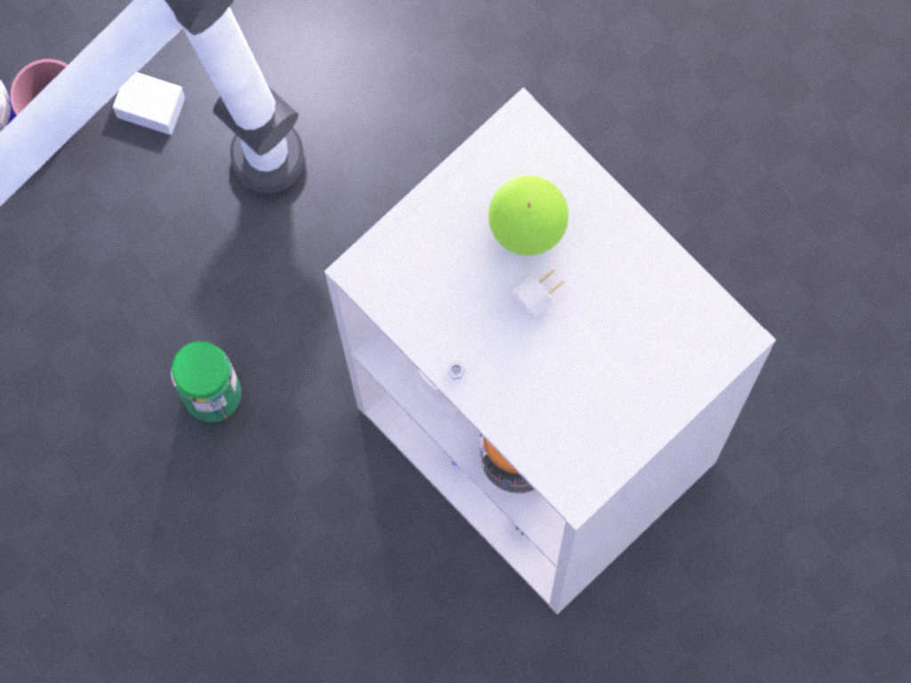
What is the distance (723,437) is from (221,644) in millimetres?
582

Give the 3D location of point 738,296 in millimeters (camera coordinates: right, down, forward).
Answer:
(304, -48, 3073)

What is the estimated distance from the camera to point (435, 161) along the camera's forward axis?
3.11 metres

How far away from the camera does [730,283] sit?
3076 mm

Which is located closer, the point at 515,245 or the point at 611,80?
the point at 515,245

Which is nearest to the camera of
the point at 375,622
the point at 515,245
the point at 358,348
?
the point at 515,245

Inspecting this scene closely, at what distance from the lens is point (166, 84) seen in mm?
3084

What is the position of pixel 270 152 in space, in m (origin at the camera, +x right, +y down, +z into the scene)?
(-0.195, -0.199, 3.005)

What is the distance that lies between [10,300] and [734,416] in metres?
0.83

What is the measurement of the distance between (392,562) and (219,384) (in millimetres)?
278

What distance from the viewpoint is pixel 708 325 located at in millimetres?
2410

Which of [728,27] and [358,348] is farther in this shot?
[728,27]

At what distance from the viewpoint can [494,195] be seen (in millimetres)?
2392

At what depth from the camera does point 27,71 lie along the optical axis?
3055 mm

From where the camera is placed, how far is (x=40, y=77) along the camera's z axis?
10.111ft

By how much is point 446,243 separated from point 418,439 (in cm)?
63.5

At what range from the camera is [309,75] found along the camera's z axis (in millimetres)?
3128
